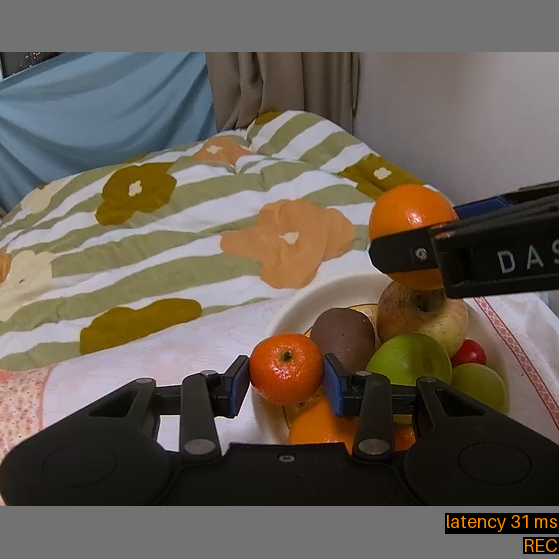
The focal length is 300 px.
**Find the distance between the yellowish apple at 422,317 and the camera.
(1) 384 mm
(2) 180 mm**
(2) 180 mm

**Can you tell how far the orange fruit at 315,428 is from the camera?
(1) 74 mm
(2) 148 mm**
(2) 148 mm

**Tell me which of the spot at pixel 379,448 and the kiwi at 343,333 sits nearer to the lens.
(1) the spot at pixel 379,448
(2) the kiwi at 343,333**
(1) the spot at pixel 379,448

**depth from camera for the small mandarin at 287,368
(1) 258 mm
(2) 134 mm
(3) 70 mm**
(2) 134 mm

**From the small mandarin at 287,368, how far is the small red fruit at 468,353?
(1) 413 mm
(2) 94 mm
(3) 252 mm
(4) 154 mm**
(4) 154 mm

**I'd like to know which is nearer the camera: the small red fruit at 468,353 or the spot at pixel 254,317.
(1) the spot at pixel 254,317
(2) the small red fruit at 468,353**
(2) the small red fruit at 468,353

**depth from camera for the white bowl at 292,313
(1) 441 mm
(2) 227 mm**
(2) 227 mm

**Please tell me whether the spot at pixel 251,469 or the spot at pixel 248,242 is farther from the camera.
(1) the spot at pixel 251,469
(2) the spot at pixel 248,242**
(2) the spot at pixel 248,242

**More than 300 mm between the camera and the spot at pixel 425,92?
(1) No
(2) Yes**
(2) Yes

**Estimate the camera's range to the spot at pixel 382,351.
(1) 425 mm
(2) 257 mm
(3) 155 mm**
(3) 155 mm

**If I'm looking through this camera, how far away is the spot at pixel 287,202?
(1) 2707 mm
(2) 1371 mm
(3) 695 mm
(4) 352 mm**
(3) 695 mm

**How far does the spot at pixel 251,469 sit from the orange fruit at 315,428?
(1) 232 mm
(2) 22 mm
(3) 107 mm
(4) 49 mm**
(3) 107 mm

